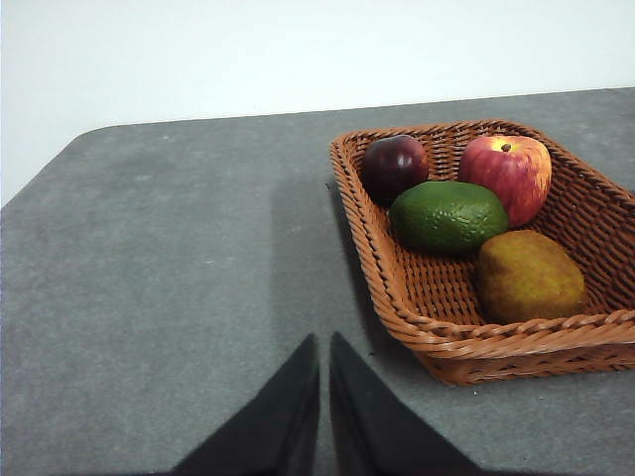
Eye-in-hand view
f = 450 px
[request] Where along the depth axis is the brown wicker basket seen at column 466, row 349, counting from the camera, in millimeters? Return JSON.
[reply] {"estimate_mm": 203}
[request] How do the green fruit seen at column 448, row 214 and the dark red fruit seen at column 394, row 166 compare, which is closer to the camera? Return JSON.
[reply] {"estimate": "green fruit"}
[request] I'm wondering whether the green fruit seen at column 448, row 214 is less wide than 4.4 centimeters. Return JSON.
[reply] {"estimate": false}
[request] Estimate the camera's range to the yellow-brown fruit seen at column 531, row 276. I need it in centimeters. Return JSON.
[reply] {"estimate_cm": 25.5}
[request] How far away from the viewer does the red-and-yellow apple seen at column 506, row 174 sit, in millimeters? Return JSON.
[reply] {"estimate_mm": 339}
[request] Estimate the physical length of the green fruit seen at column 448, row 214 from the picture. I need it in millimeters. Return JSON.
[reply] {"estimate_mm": 85}
